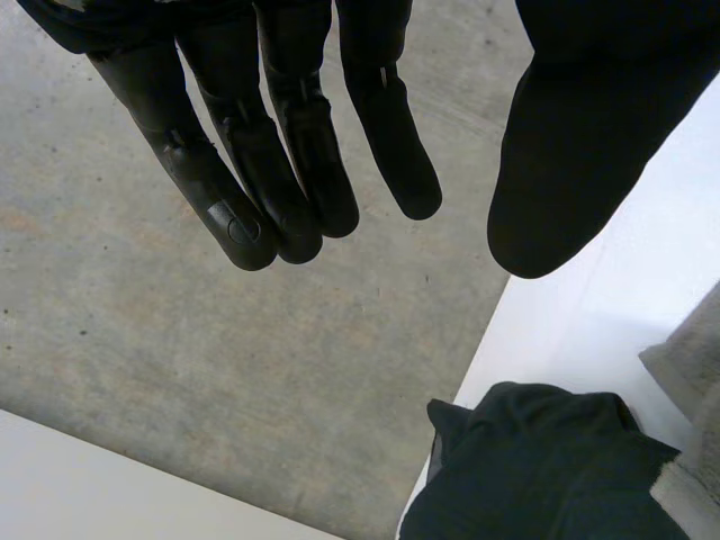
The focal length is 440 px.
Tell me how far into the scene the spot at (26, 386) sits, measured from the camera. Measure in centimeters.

That's 54.2cm.

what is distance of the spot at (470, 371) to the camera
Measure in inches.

22.2in from the camera.

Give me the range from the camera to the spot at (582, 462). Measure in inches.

I'd say 10.5in.

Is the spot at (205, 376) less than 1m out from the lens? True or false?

true

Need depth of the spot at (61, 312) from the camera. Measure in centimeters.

54.1cm from the camera.

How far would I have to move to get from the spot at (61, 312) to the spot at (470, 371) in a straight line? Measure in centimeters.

My estimate is 51.7cm.

